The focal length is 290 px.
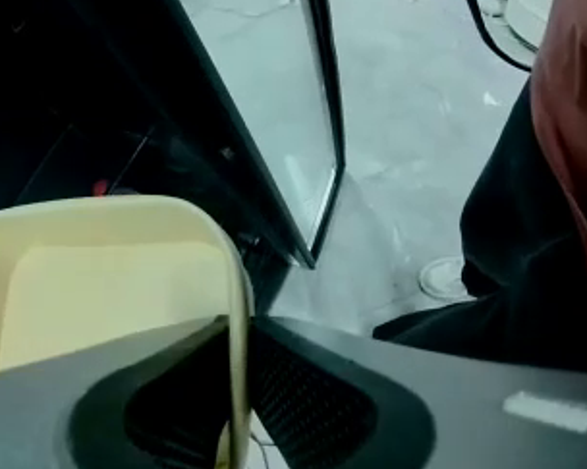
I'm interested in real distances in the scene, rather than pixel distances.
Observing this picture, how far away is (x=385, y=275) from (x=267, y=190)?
0.588 m

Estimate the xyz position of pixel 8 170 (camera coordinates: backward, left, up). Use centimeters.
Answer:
(-32.5, 45.5, 8.4)

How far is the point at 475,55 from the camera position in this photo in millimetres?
1068

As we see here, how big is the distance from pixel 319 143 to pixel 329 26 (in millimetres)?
315

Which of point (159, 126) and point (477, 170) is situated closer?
point (159, 126)

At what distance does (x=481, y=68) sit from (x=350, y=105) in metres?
0.614

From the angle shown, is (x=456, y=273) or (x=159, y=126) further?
(x=456, y=273)

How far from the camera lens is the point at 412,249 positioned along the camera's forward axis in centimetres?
90.7

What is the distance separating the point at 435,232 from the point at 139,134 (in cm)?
87.5

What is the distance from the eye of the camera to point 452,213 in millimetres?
915

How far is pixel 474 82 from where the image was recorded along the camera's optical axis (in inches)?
40.76

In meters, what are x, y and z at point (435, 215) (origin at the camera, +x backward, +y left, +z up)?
(-0.923, -0.456, 0.051)

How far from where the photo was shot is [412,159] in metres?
0.990

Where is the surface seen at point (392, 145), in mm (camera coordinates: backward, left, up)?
(-1019, -366, 308)

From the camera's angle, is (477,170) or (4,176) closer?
(4,176)

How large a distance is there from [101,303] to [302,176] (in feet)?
1.992

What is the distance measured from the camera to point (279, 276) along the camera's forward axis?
0.922 meters

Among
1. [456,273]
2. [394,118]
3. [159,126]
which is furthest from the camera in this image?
[394,118]

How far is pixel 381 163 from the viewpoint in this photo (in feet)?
3.307

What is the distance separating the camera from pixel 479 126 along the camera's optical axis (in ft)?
3.209

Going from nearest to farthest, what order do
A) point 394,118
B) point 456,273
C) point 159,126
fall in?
point 159,126, point 456,273, point 394,118

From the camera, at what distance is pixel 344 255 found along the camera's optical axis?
93.4 centimetres

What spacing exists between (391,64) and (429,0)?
22.75 inches
